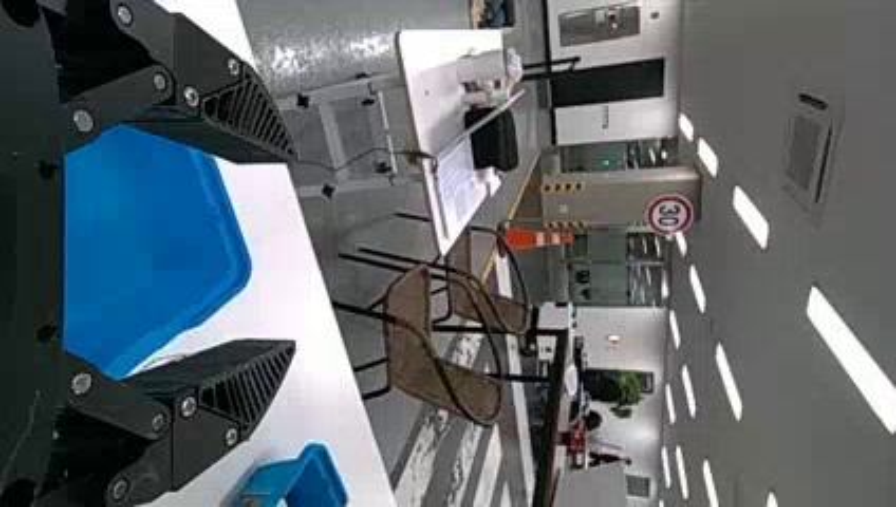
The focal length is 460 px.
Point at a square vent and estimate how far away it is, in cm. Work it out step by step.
Position in the image: (816, 115)
Opposite edges: (801, 205), (819, 96)
Size in pixels = √((819 - 801)² + (205 - 96)²) = 110 px
Real size ≈ 83.5 cm
Depth = focal length × real size / size in pixels = 460 × 83.5 / 110 = 349.2 cm
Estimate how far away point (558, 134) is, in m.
9.558
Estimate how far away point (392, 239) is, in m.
2.589
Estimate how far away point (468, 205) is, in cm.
151.9
